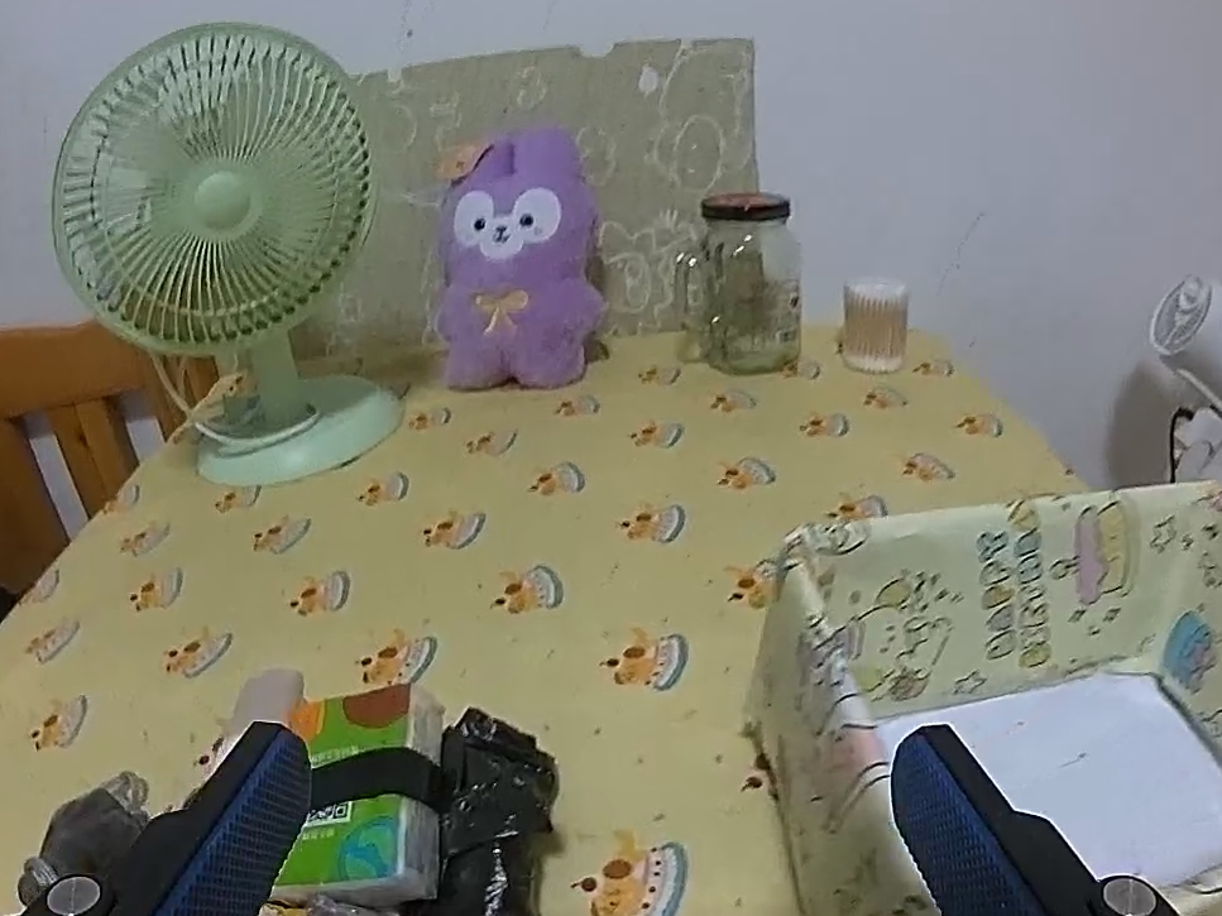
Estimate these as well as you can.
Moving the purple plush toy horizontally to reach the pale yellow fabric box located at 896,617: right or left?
right

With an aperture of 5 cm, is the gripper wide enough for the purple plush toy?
No.

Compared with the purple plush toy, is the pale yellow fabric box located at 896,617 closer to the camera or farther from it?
closer

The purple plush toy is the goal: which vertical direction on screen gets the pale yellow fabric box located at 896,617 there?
up

